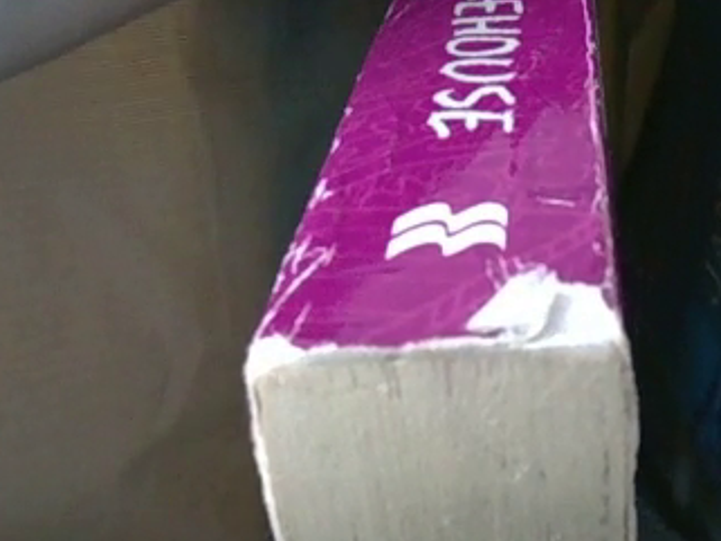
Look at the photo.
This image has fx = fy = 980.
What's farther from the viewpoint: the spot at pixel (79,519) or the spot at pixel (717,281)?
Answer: the spot at pixel (717,281)
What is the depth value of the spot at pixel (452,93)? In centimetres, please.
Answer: 10.1 cm
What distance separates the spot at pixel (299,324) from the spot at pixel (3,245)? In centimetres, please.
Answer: 11.7 cm
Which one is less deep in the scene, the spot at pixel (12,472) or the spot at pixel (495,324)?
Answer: the spot at pixel (495,324)
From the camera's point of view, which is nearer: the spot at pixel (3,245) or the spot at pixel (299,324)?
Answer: the spot at pixel (299,324)
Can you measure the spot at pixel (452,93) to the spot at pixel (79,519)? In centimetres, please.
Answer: 12.6 cm
